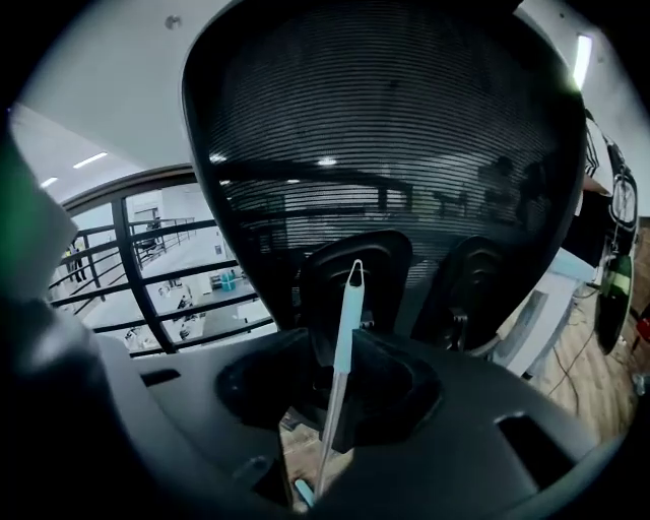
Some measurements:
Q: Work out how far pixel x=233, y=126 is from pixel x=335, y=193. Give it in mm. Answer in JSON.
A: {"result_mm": 107}
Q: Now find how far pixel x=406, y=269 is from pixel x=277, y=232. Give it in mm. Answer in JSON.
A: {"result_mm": 144}
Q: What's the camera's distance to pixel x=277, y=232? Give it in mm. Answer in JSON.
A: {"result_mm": 146}
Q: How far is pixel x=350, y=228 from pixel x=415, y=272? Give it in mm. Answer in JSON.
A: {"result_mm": 97}
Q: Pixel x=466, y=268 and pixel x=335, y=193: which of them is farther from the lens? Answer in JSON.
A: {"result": "pixel x=466, y=268"}
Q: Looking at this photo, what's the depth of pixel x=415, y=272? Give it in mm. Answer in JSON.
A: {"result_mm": 167}
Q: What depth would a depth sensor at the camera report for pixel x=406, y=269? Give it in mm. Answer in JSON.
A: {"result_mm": 162}
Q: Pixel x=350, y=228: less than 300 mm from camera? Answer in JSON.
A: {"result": true}
